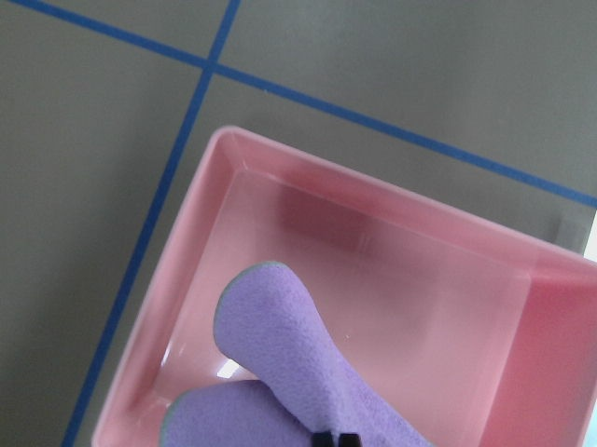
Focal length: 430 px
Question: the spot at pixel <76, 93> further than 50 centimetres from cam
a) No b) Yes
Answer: a

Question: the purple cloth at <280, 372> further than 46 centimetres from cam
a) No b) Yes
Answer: a

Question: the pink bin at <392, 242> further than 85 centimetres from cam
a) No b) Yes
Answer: a

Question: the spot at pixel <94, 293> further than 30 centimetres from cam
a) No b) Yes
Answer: b

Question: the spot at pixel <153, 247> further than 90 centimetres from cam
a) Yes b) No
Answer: b

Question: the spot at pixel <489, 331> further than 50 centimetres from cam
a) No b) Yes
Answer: a

